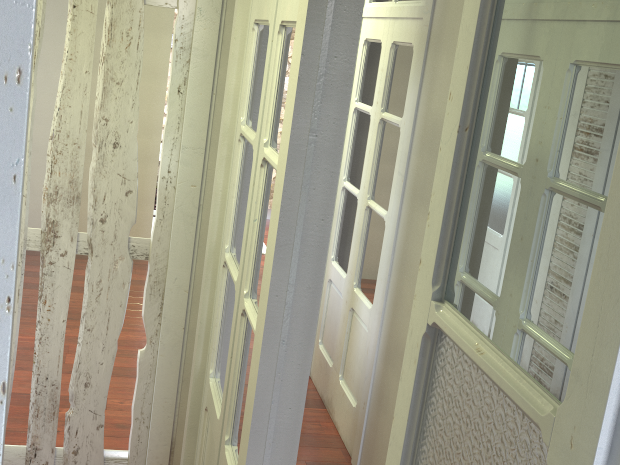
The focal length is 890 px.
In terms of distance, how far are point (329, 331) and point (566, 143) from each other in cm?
407

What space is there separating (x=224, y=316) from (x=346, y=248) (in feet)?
7.02

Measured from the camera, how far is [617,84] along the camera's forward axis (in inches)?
33.6

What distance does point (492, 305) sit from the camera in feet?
3.53

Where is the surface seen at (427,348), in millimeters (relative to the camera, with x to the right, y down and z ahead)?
(163, 162, 1250)

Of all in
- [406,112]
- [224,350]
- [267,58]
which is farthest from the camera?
[406,112]

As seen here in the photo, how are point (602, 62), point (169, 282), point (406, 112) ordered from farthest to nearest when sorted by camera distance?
point (406, 112) > point (169, 282) > point (602, 62)

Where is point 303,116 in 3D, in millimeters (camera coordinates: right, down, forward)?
(-14, -246, 1876)

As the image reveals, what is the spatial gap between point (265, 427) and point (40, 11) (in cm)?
201

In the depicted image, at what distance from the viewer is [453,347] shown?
3.87ft

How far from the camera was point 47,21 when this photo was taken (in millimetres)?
6588

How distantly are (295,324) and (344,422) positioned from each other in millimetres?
2595

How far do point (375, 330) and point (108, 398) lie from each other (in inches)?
58.0

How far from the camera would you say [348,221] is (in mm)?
5097

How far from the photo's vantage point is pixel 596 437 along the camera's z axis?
2.66ft

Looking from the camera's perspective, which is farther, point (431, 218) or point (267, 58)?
point (267, 58)

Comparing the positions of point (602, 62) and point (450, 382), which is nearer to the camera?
point (602, 62)

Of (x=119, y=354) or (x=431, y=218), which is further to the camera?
(x=119, y=354)

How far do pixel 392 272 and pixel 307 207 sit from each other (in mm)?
2063

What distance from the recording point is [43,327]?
357 cm

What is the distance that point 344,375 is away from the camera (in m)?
4.58

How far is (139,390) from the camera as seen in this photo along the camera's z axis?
3717mm

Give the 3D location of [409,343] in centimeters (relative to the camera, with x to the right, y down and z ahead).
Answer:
(14, 16, 130)
